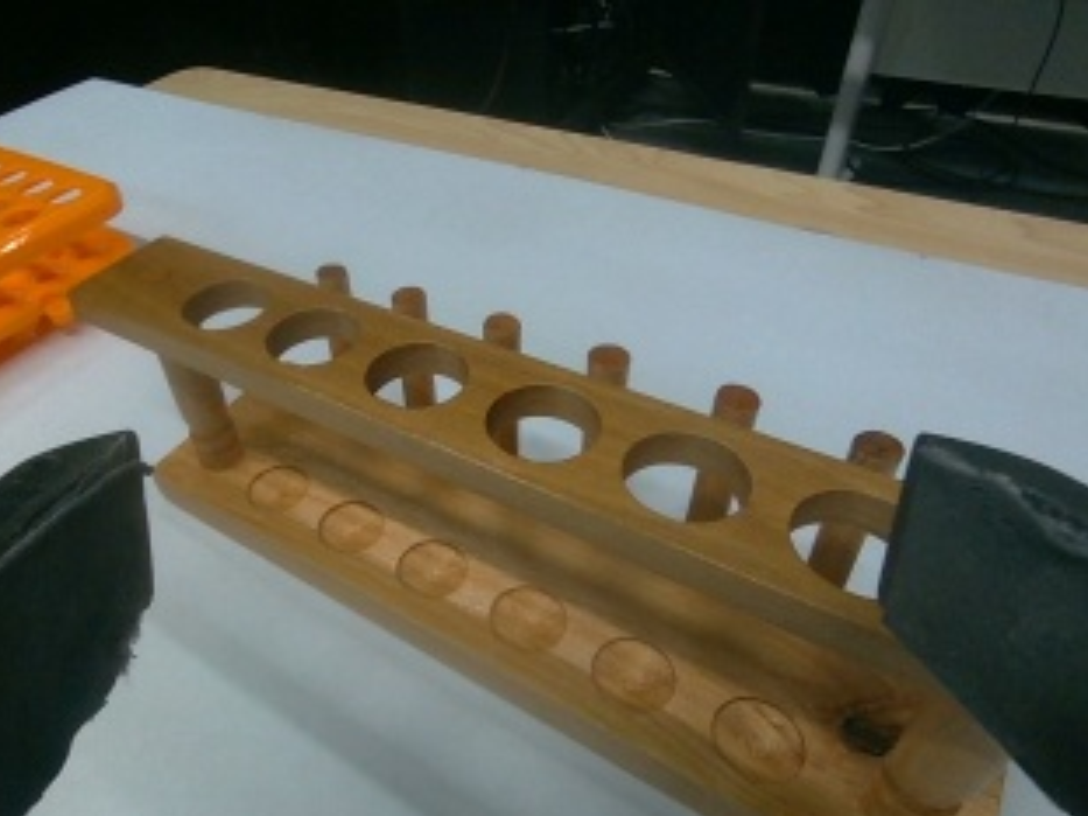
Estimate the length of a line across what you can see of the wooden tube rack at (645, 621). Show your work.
Physical span ≈ 22.0 cm
Opposite edges: (138, 252), (1001, 759)
Apparent span = √((1001 - 138)² + (759 - 252)²) = 1001 px
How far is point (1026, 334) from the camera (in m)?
0.29
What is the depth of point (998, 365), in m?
0.28
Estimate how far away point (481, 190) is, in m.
0.41
